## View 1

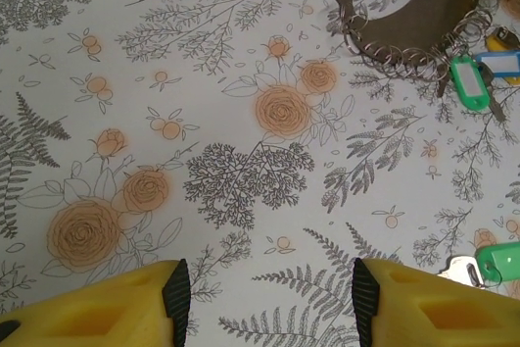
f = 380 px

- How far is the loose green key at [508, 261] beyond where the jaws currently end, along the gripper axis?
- about 0.117 meters
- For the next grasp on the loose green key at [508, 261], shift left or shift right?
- right
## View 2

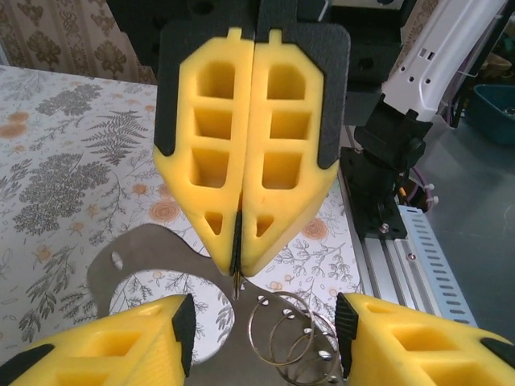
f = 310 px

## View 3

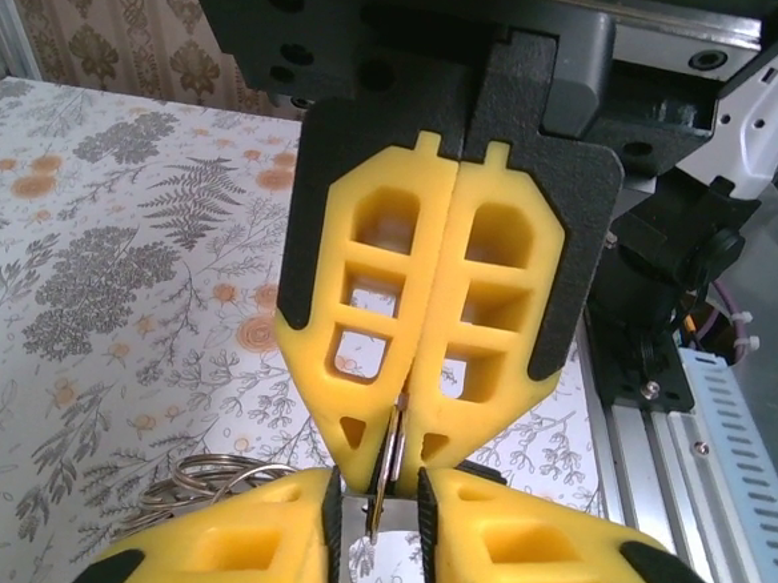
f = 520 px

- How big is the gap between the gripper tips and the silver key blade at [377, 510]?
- about 0.004 meters
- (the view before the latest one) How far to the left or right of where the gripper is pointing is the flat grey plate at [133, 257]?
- left: 0.151 meters
